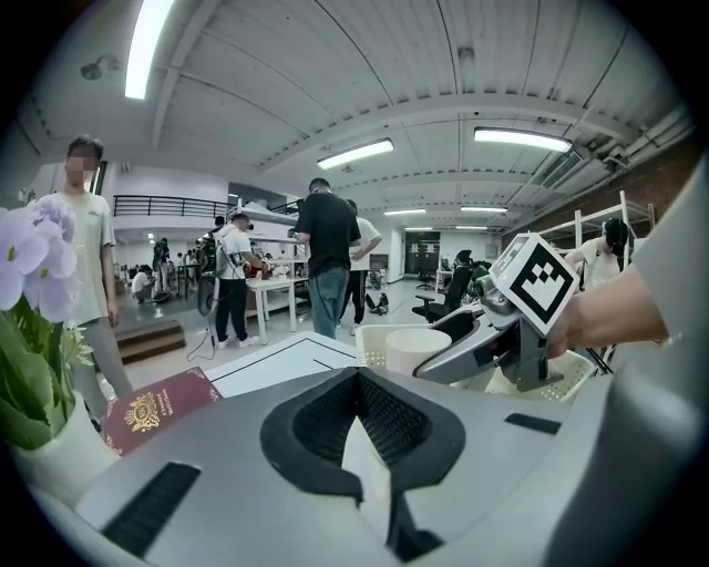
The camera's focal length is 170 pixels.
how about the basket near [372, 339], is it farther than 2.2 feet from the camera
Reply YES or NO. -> NO
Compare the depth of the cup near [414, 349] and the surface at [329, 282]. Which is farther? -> the surface at [329, 282]
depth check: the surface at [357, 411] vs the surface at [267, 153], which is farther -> the surface at [267, 153]
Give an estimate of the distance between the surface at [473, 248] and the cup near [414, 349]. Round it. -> about 19 feet
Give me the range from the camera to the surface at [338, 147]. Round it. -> about 7 feet
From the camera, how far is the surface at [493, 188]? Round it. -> about 9 feet
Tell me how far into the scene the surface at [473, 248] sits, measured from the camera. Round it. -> about 15 feet
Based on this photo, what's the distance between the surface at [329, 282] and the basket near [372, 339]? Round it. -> about 3 feet
